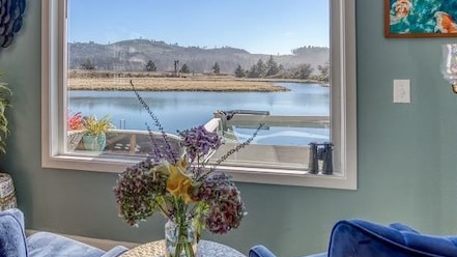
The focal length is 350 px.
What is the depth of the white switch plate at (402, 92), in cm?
189.6
